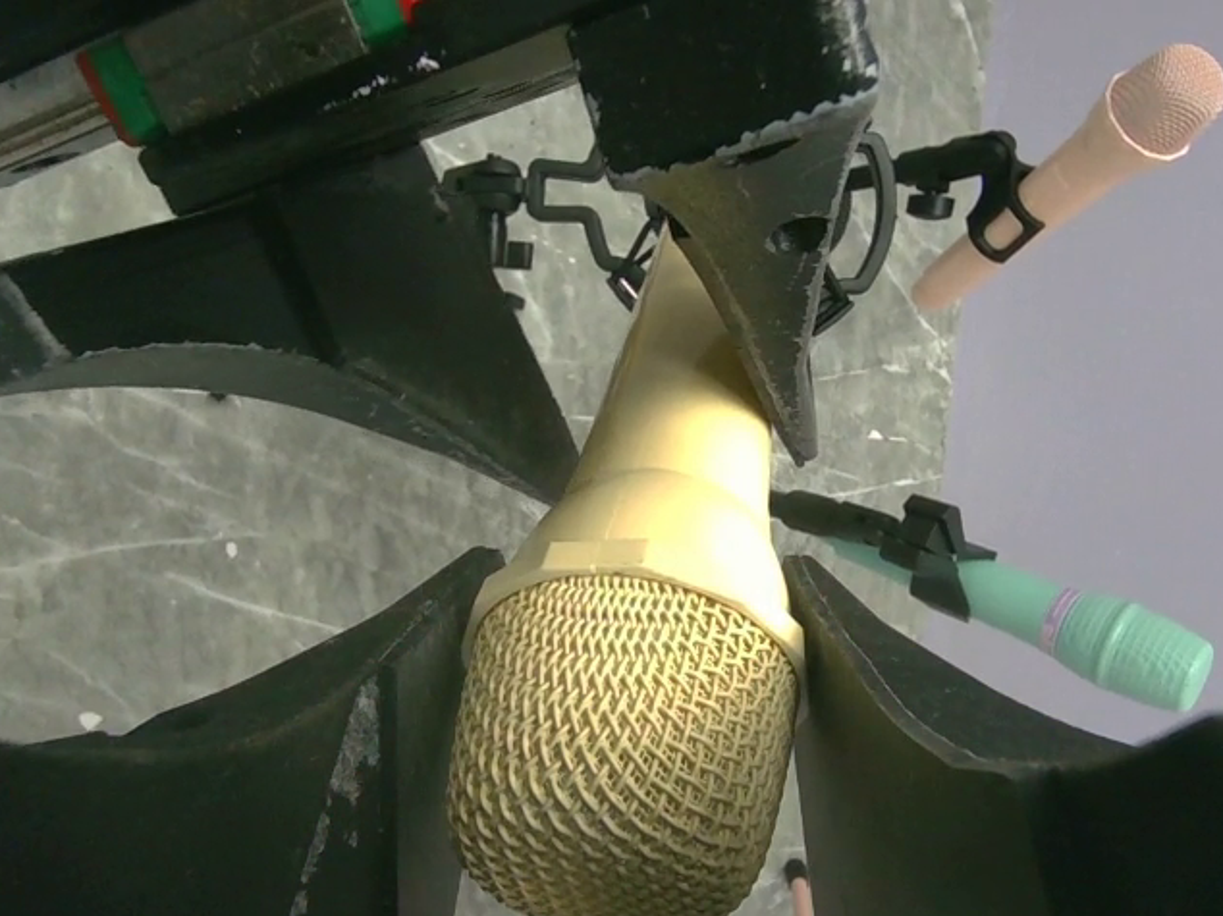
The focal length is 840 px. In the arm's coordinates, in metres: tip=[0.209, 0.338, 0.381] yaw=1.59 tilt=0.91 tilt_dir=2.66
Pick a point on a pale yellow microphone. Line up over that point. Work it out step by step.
Pale yellow microphone: pixel (631, 645)
Spot straight below the gripper: (310, 434)
Offset right in the image ~ -0.025 m (measured parallel to the ground, though from here the point appears right of the landing spot)
Offset up in the image ~ 0.001 m
Image right, in the arm's axes = (cos(yaw), sin(yaw)) = (cos(1.59), sin(1.59)) = (-0.019, 1.000)
Image up, in the arm's axes = (-sin(yaw), cos(yaw)) = (-1.000, -0.019)
Move = offset right * image right + offset up * image up = -0.025 * (-0.019, 1.000) + 0.001 * (-1.000, -0.019) = (-0.001, -0.025) m
Goal = tip + move = (0.209, 0.338) + (-0.001, -0.025) = (0.208, 0.313) m
Distance to move = sqrt((-0.001)**2 + (-0.025)**2) = 0.025 m
Lined up before moving (within 0.02 m)? 0.025 >= 0.02, so no
